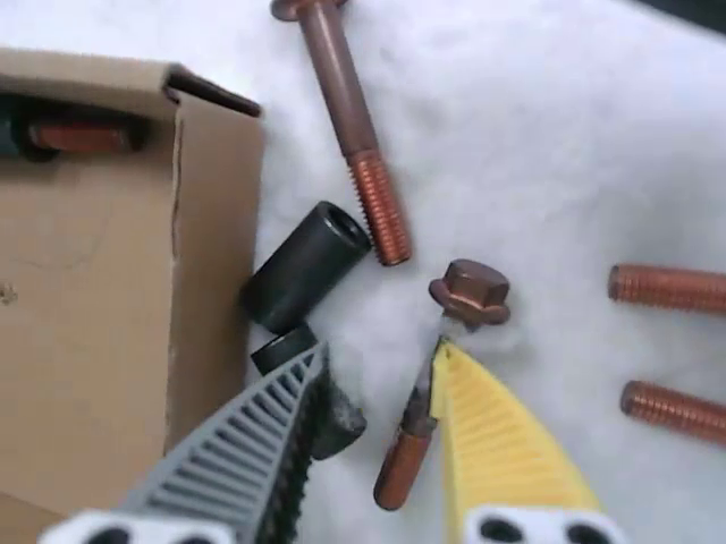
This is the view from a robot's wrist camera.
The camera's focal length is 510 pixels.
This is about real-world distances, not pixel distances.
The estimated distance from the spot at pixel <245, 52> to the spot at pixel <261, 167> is 1.3 inches.
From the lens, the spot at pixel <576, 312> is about 5.3 inches away.
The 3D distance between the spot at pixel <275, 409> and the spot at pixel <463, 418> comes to 1.5 inches.
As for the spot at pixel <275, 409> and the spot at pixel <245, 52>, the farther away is the spot at pixel <245, 52>.
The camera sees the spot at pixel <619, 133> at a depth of 5.0 inches.
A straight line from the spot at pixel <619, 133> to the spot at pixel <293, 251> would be 3.4 inches long.
